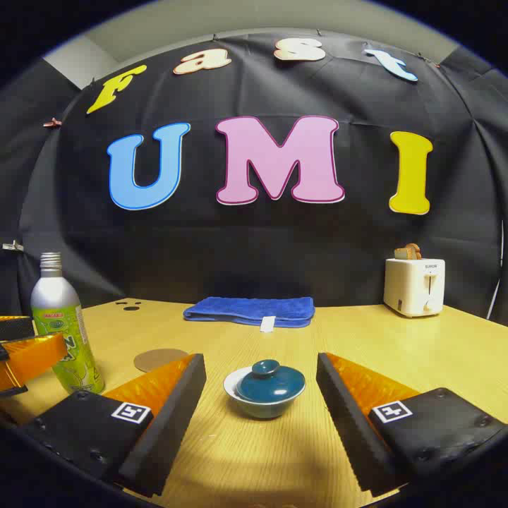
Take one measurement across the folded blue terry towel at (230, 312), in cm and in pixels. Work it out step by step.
Actual size ≈ 36.0 cm
Endpoints: (183, 312), (314, 312)
Size in the image = 314 - 183 = 131 px
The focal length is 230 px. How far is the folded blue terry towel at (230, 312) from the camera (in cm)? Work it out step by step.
Depth = focal length × actual size / size in the image = 230 × 36.0 / 131 = 63.2 cm
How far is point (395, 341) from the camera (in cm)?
37.2
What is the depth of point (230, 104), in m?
0.618
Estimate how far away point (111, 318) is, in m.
0.525
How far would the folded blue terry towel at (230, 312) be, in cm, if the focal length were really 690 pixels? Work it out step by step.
Depth = focal length × actual size / size in the image = 690 × 36.0 / 131 = 189.6 cm
